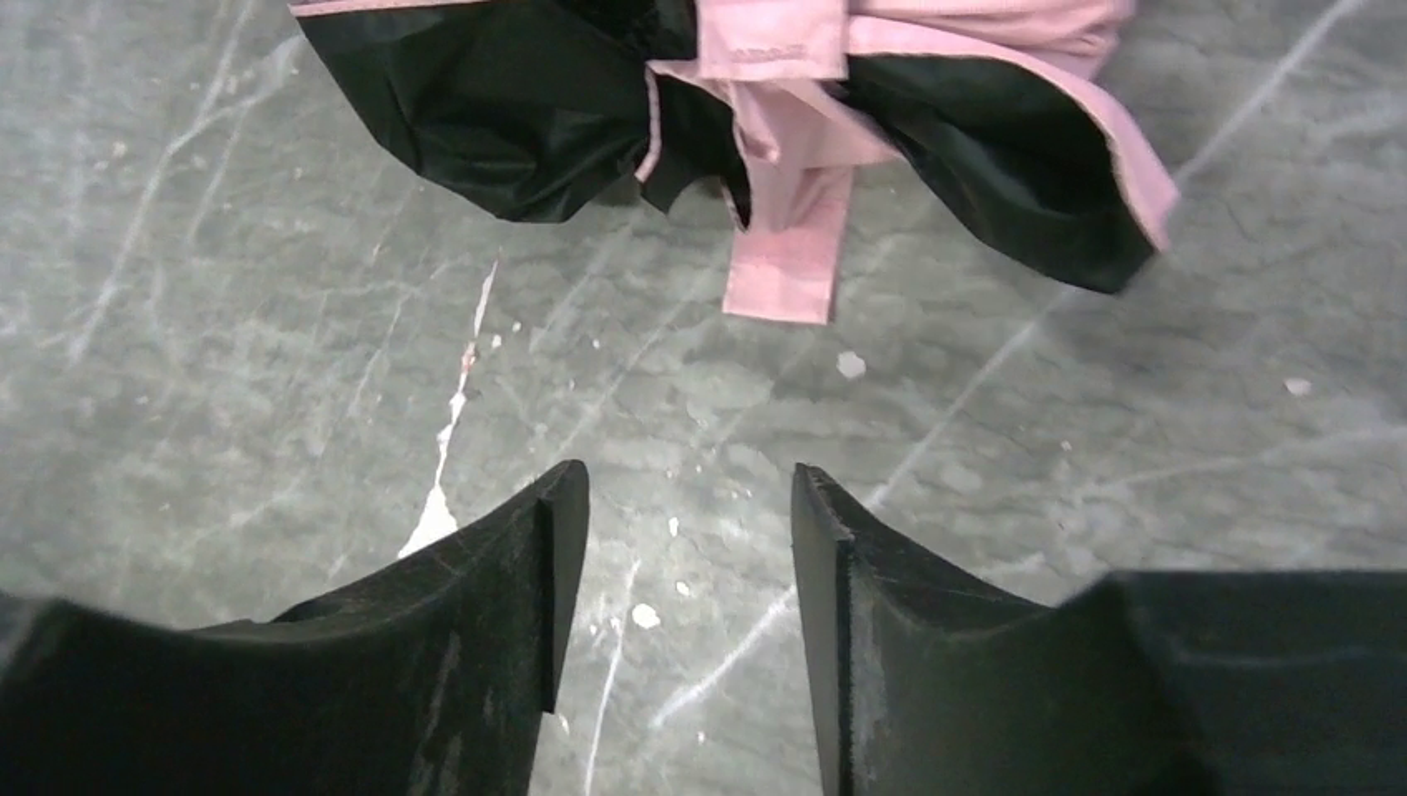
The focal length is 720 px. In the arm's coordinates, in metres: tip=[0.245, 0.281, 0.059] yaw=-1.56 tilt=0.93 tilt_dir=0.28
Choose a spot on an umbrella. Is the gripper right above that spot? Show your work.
Umbrella: at (498, 101)
Going straight down, the gripper lands at: (761, 463)
Offset right in the picture ≈ -0.048 m
Offset up in the picture ≈ 0.087 m
Picture right, in the arm's axes = (cos(yaw), sin(yaw)) = (cos(-1.56), sin(-1.56)) = (0.011, -1.000)
Picture up, in the arm's axes = (-sin(yaw), cos(yaw)) = (1.000, 0.011)
Move = offset right * picture right + offset up * picture up = -0.048 * (0.011, -1.000) + 0.087 * (1.000, 0.011) = (0.086, 0.049) m
New position = tip + move = (0.245, 0.281) + (0.086, 0.049) = (0.331, 0.330) m
Distance to move = sqrt(0.086^2 + 0.049^2) = 0.099 m
Lined up (within 0.02 m)? 0.099 >= 0.02, so no
